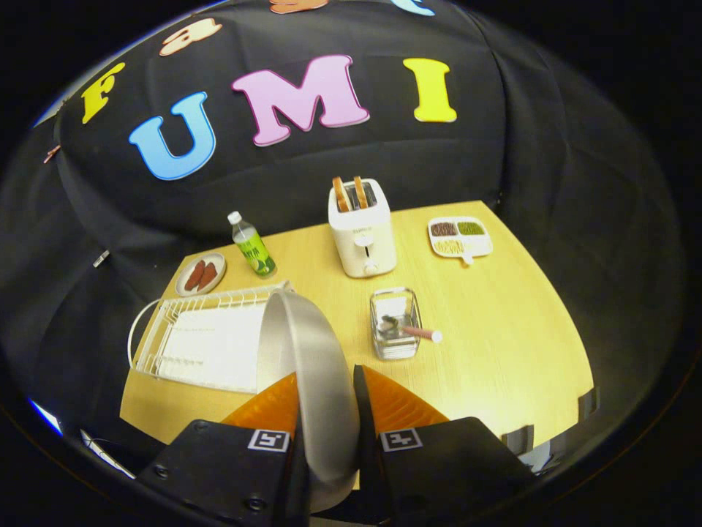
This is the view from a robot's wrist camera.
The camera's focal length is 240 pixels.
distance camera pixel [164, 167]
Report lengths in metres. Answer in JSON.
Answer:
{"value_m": 0.554}
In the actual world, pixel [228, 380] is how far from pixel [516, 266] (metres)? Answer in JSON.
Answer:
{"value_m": 0.657}
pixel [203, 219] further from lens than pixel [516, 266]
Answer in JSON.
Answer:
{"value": true}
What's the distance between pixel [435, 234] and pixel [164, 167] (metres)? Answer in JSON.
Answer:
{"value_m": 0.865}
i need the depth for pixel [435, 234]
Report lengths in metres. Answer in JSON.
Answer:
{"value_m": 0.551}
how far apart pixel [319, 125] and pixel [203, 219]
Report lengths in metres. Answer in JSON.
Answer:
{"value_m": 0.545}
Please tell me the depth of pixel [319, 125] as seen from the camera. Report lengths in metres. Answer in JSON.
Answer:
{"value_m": 0.573}
